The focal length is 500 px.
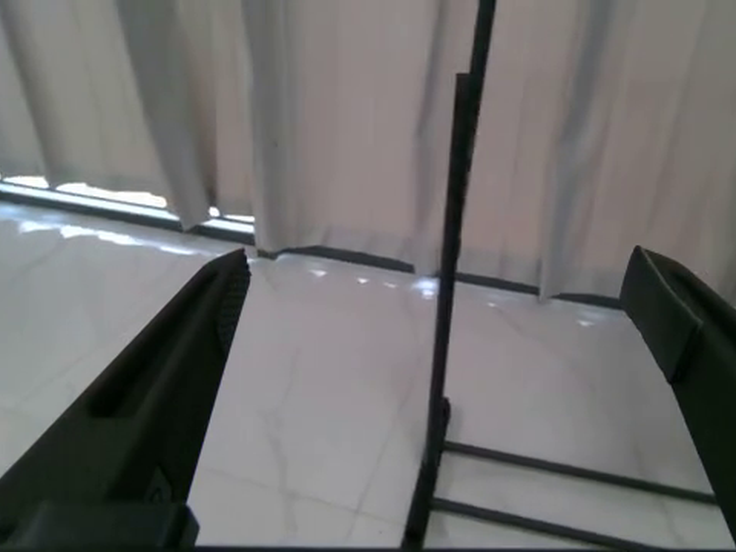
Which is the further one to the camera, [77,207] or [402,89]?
[77,207]

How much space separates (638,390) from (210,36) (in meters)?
1.506

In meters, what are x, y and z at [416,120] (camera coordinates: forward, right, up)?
(1.400, 0.141, 0.440)

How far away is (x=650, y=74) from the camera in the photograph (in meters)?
1.190

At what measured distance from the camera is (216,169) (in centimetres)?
168.7

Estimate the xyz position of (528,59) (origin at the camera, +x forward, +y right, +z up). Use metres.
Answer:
(1.262, 0.418, 0.564)

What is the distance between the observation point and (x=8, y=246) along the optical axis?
5.417 ft

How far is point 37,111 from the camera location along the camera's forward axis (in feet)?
6.015

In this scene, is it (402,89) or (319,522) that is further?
(402,89)

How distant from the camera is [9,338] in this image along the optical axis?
125.6 cm

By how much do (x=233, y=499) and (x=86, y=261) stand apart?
104.0cm

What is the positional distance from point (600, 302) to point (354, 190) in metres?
0.826

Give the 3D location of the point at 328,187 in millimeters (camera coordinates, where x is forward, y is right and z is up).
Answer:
(1593, -119, 280)

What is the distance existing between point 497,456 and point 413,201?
80.6 cm

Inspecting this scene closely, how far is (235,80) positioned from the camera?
1.461m

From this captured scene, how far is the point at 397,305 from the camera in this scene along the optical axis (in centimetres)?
143.2

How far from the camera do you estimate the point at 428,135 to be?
1.409 m

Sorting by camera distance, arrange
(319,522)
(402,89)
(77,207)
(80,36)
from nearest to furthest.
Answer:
(319,522) < (402,89) < (80,36) < (77,207)

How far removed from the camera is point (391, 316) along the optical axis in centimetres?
138.9

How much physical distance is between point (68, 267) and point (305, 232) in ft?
2.381

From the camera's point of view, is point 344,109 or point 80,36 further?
point 80,36

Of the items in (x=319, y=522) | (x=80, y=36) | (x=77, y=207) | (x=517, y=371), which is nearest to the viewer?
(x=319, y=522)

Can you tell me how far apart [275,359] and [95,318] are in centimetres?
51.2
